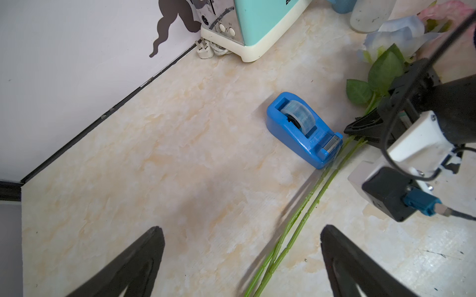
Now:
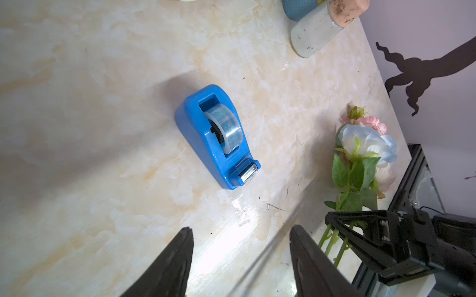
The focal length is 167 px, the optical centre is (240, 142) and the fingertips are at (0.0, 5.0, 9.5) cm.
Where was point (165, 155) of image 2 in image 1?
[266, 151]
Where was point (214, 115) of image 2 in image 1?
[287, 109]
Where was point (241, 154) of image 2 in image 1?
[322, 133]
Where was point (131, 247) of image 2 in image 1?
[257, 213]
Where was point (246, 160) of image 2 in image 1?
[328, 136]
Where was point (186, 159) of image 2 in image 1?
[280, 151]
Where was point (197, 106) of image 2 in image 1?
[275, 109]
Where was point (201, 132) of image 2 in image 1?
[282, 125]
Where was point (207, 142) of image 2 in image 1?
[288, 130]
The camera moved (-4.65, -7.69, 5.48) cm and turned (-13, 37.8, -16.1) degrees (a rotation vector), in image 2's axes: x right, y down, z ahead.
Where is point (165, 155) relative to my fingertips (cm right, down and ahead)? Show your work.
Match in image 1: (266, 151)
Lens distortion: small
With the camera's turn undone = (266, 151) rotated by (13, -37.8, 16.1) degrees = (150, 101)
Disparity in y = 101 − 155 = -54 px
Pixels from centre = 101 − 142 = -41 px
Depth = (focal length × move down − pixels from centre × move ahead) / disparity = (167 × (-7.69) − (-41) × 5.48) / (-54) = (-1284.23 − (-224.68)) / (-54) = -1059.55 / (-54) = 19.6 cm
Right of the camera ≈ -8.7 cm
Down from the camera ≈ 1.4 cm
From the fingertips = (right, down, depth) − fingertips = (-8.7, 1.4, 19.6) − (0.0, 5.0, 9.5) = (-8.7, -3.6, 10.1) cm
Between the fingers? no
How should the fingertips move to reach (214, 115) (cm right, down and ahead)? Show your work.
Match in image 1: (287, 109)
Lens distortion: small
With the camera's turn undone = (287, 109) rotated by (13, -37.8, 16.1) degrees = (187, 64)
Disparity in y = 64 − 115 = -51 px
Pixels from centre = 64 − 142 = -78 px
Depth = (focal length × move down − pixels from centre × move ahead) / disparity = (167 × (-7.69) − (-78) × 5.48) / (-51) = (-1284.23 − (-427.44)) / (-51) = -856.79 / (-51) = 16.8 cm
Right of the camera ≈ -2.6 cm
Down from the camera ≈ -2.5 cm
From the fingertips = (right, down, depth) − fingertips = (-2.6, -2.5, 16.8) − (0.0, 5.0, 9.5) = (-2.6, -7.5, 7.3) cm
Between the fingers? no
